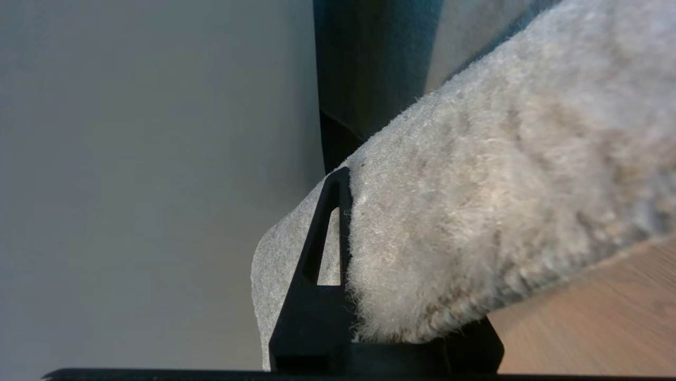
> Which is closest to the camera between the spot at pixel <113, 217> and the spot at pixel <304, 59>?
(A) the spot at pixel <113, 217>
(B) the spot at pixel <304, 59>
(A)
> closest to cam between the spot at pixel <121, 198> and the spot at pixel <118, 44>?
(A) the spot at pixel <118, 44>
(B) the spot at pixel <121, 198>
(A)
> How far into the scene is the spot at pixel <143, 153>, counting from the camera?
(A) 0.196 meters
(B) 0.090 meters
(A)
> What is the distance between the spot at pixel <113, 217> and the spot at pixel <121, 198>, measured point to point?
0.013 meters
> Quick one: the spot at pixel <290, 118> or the spot at pixel <101, 16>, which is farther out from the camera?
(A) the spot at pixel <290, 118>
(B) the spot at pixel <101, 16>
(A)
